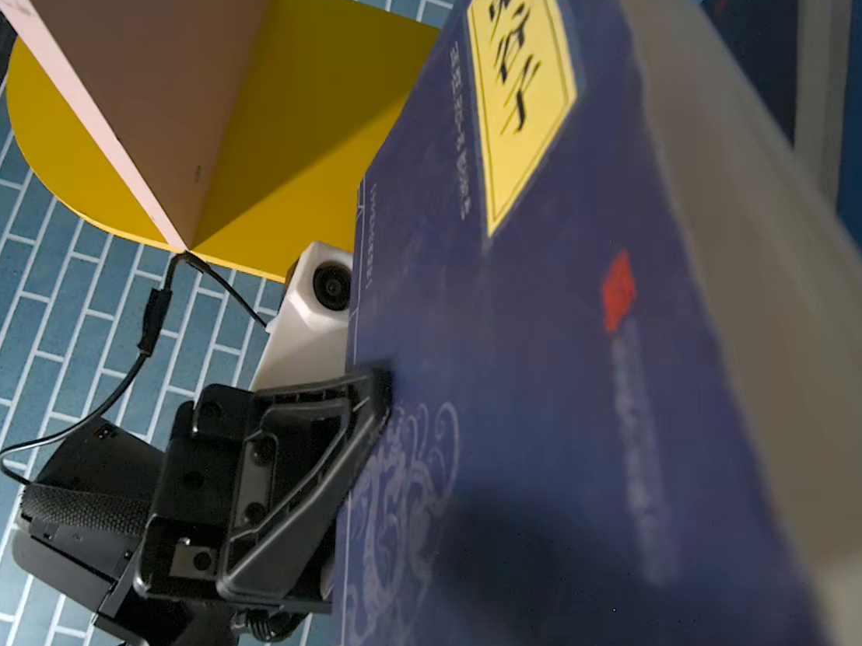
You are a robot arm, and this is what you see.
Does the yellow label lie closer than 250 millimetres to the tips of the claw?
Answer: Yes.
